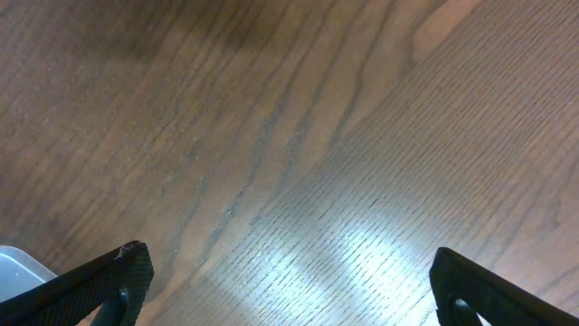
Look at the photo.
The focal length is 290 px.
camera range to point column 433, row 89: 0.20 meters
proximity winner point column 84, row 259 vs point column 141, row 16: point column 141, row 16
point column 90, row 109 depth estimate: 0.18 meters
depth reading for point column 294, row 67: 0.19 meters
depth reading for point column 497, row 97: 0.21 meters
